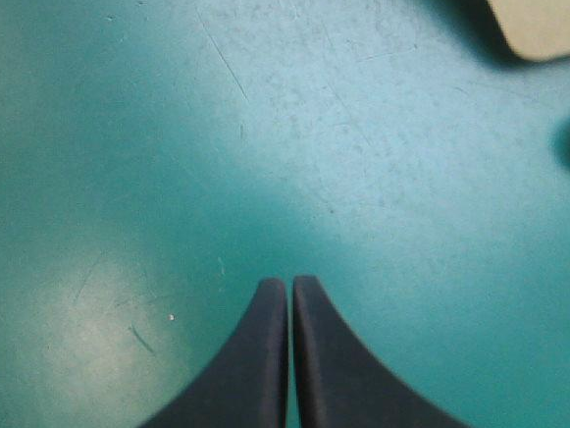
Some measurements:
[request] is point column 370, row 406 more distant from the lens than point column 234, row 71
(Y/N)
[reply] N
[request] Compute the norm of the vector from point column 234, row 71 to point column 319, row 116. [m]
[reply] Approximately 0.045 metres
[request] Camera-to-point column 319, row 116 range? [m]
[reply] Approximately 0.229 metres
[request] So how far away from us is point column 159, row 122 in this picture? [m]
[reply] Approximately 0.226 metres
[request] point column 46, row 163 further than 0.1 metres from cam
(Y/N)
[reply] Y
